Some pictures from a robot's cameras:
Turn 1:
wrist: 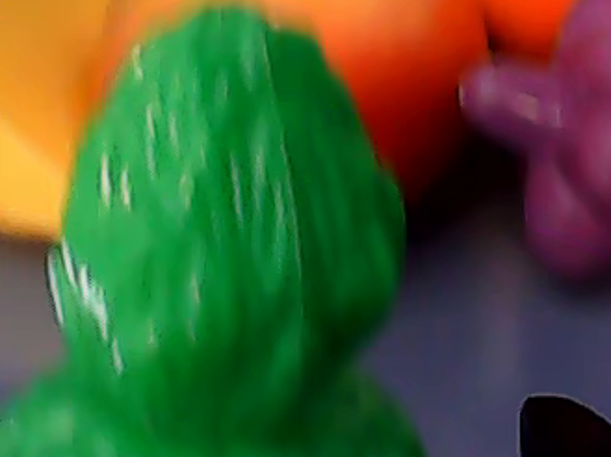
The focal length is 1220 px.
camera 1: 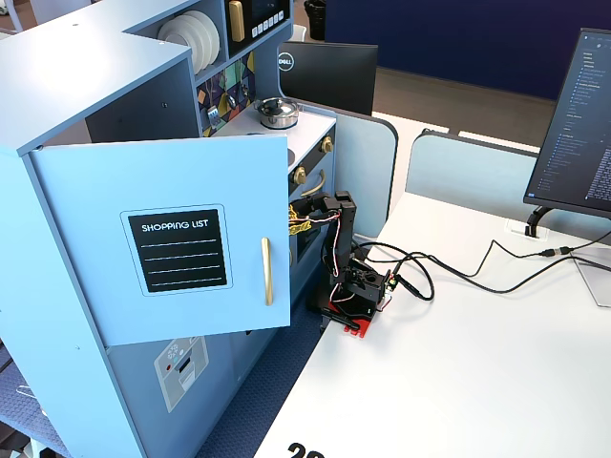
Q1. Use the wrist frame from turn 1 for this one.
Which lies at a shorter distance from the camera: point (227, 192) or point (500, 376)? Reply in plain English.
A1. The nearer one is point (227, 192).

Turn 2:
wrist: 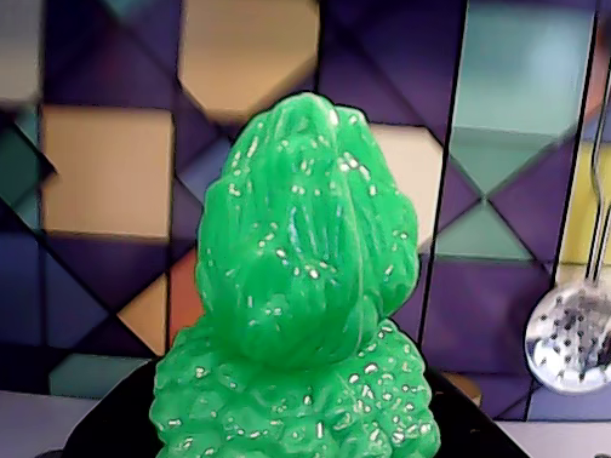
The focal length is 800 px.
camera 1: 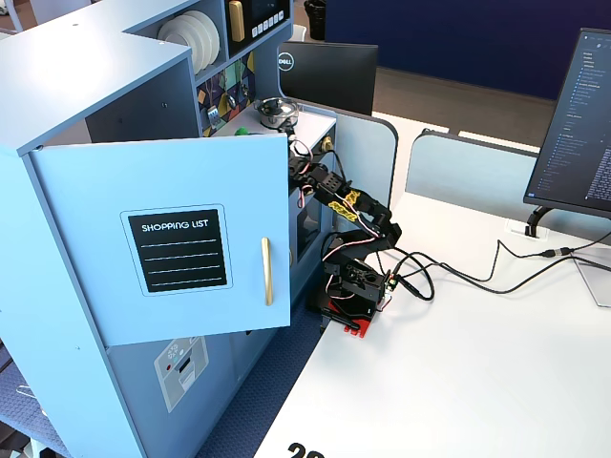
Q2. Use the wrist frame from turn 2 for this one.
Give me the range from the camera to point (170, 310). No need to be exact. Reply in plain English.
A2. The depth is 558 mm.

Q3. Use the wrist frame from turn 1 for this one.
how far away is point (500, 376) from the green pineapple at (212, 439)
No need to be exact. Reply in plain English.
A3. About 94 mm apart.

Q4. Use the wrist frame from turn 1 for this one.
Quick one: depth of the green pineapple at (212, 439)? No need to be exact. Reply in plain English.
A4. Its depth is about 84 mm.

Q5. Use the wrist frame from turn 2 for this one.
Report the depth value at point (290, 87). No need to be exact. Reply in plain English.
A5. I'd say 508 mm.

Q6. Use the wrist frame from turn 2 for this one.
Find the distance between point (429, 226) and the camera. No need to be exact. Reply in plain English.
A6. Depth: 550 mm.

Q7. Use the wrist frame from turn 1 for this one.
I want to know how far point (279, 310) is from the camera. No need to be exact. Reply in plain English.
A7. That's 78 mm.

